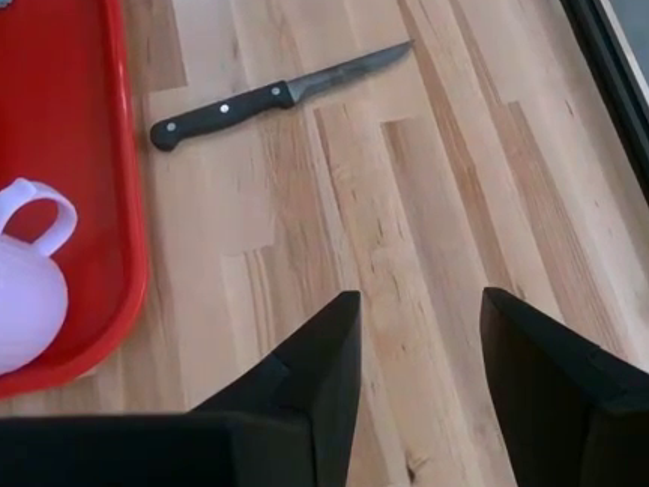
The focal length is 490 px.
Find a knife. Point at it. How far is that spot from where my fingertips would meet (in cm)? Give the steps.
Where the fingertips would meet: pixel (420, 310), depth ≈ 10.9 cm
Knife: pixel (281, 95), depth ≈ 36.1 cm
Ahead = object depth - fingertip depth = 36.1 - 10.9 = 25.2 cm
Right of the fingertips ≈ -7.8 cm
Down from the fingertips ≈ -11.6 cm
Straight-line distance = √(ahead² + right² + down²) = √(25.2² + (-7.8)² + (-11.6)²) = 28.8 cm
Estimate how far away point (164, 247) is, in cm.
33.3
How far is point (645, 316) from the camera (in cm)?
34.6
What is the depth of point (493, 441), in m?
0.32
